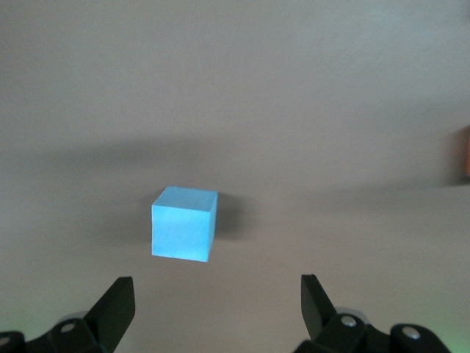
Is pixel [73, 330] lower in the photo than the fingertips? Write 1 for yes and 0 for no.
1
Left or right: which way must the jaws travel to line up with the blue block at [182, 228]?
left
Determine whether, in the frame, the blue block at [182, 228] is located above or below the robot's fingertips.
above
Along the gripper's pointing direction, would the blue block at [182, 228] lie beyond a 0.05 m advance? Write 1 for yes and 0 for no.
1
